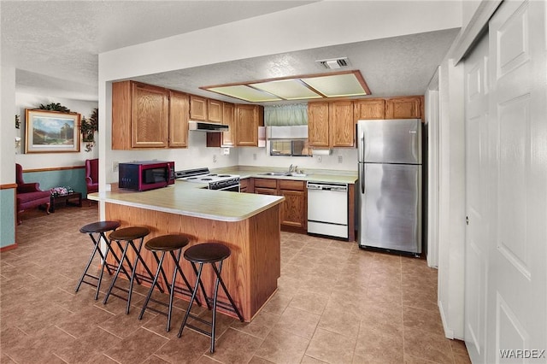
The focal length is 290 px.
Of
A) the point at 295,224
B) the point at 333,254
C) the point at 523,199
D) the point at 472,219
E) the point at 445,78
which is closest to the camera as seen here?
the point at 523,199

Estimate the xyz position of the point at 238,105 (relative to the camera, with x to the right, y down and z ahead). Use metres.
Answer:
(-0.62, -1.38, 5.28)

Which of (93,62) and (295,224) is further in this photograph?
(295,224)

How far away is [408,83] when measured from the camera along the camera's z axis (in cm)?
343

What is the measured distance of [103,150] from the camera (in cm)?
341

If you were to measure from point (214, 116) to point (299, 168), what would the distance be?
180cm

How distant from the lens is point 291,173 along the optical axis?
5.37m

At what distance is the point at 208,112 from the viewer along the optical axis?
4.64m

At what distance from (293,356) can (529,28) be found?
2.11 m

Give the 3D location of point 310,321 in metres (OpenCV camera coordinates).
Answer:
(0.30, 1.14, 2.39)

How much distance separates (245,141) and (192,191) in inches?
89.4

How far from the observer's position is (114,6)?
2230 mm

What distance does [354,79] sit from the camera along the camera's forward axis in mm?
3295

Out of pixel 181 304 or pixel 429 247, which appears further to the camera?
pixel 429 247

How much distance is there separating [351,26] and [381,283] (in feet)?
8.05

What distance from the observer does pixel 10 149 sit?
3.93 meters

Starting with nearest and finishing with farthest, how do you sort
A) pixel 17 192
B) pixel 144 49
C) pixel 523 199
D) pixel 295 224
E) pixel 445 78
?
pixel 523 199
pixel 445 78
pixel 144 49
pixel 295 224
pixel 17 192

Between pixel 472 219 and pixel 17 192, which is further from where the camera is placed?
pixel 17 192

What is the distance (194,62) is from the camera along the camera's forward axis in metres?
2.78

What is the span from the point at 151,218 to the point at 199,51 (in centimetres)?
170

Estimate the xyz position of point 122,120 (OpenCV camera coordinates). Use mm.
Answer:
(-1738, -714, 3377)

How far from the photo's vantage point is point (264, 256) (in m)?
2.66

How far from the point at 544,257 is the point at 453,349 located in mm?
1542
